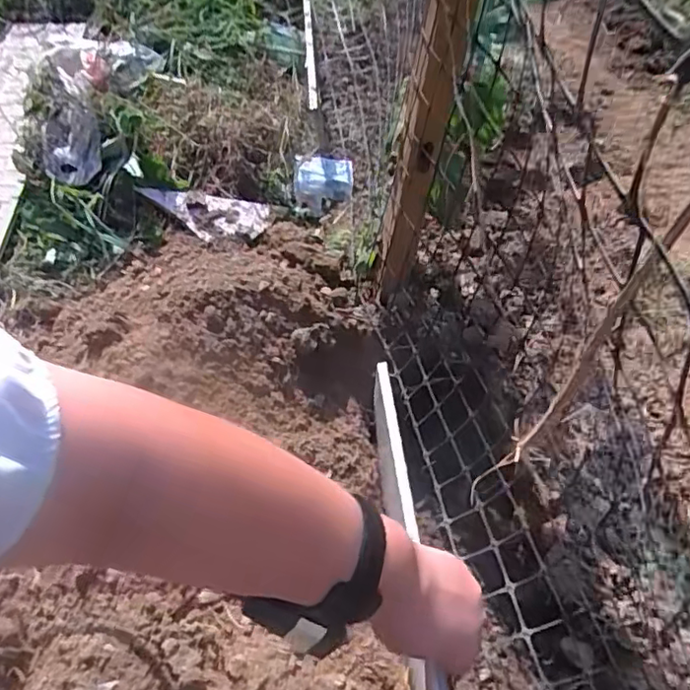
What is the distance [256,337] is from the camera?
616mm

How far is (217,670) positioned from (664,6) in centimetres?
132.0

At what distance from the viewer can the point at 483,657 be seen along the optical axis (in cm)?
56.6

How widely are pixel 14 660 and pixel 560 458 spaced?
1.609 ft

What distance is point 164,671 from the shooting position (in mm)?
446

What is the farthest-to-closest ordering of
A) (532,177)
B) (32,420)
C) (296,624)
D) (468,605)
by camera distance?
(532,177) > (468,605) > (296,624) > (32,420)

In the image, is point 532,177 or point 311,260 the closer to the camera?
point 311,260

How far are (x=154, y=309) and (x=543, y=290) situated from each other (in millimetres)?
433

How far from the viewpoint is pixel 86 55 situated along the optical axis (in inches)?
31.11

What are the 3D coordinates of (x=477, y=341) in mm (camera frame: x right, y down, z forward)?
(140, -4, 637)

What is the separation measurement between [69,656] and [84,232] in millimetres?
496

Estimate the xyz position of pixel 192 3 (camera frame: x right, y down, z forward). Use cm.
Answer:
(-25.0, -56.1, 98.7)

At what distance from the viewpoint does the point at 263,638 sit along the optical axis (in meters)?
0.458

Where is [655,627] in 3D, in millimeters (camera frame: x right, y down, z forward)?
(240, 218, 463)

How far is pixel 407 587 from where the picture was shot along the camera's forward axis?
1.265 ft

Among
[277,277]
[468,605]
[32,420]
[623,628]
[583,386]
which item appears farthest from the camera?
[277,277]

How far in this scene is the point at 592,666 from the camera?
0.477 metres

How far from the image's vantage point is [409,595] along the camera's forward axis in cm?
38.8

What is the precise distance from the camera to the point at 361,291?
0.694m

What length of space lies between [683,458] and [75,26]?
40.91 inches

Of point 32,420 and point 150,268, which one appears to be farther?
point 150,268

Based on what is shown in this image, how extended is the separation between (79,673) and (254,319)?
1.109ft

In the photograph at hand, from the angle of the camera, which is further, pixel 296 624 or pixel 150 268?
pixel 150 268
